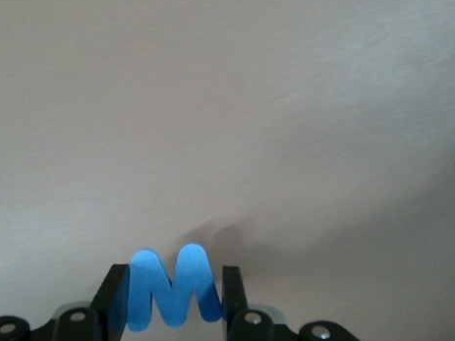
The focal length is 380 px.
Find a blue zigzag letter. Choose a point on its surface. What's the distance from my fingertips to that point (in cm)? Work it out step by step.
Where the fingertips would meet: pixel (174, 298), depth ≈ 16.4 cm
Blue zigzag letter: pixel (150, 282), depth ≈ 14.9 cm
Forward = object depth − fingertip depth = 14.9 − 16.4 = -1.5 cm
Right of the fingertips ≈ -0.8 cm
Down from the fingertips ≈ -1.2 cm
Distance = √(forward² + right² + down²) = √((-1.5)² + (-0.8)² + (-1.2)²) = 2.1 cm
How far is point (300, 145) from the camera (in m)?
0.186
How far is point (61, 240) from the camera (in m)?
0.198
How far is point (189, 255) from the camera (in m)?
0.153
